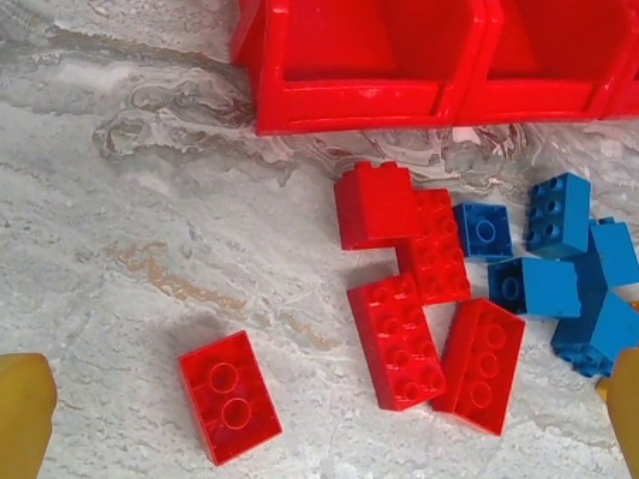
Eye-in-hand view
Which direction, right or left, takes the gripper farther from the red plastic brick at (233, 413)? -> right
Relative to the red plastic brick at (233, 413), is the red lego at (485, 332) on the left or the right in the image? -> right
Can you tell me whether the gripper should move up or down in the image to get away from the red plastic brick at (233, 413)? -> up
